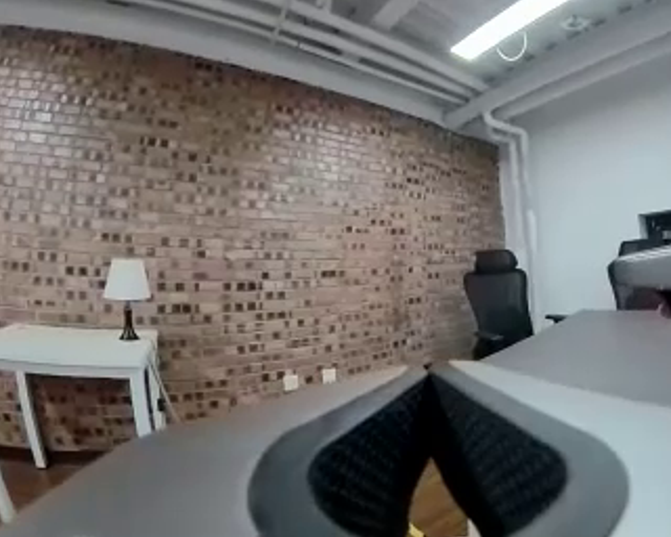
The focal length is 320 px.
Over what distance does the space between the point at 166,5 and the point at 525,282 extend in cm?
279.1

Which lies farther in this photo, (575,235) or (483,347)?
(575,235)

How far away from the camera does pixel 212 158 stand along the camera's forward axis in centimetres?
172.9

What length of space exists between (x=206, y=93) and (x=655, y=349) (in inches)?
95.86

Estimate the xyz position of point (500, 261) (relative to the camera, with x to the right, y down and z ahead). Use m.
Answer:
(1.099, -0.023, 1.950)

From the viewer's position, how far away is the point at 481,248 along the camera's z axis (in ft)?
8.665

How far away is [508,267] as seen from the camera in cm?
194.6

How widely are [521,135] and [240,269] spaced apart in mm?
2415

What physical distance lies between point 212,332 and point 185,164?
912 mm

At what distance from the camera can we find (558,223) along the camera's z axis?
2.215 meters

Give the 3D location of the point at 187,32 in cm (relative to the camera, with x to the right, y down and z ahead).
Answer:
(-96.7, -133.9, 156.4)

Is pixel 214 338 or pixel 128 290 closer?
pixel 128 290

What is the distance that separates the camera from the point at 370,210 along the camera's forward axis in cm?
216.4

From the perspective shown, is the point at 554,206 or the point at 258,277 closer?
the point at 258,277

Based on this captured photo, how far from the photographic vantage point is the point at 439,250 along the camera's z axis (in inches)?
95.81

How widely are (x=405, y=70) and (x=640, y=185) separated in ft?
6.493

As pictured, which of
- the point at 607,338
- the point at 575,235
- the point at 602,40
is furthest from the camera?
the point at 575,235

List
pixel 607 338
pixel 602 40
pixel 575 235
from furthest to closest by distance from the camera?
pixel 575 235 > pixel 602 40 > pixel 607 338

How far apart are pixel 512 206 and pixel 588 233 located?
2.674 ft

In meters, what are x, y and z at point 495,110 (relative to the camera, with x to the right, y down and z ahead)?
(1.284, -1.292, 2.145)

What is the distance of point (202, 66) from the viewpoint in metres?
1.651

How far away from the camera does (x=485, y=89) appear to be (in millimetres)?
2031

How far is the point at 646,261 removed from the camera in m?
0.151
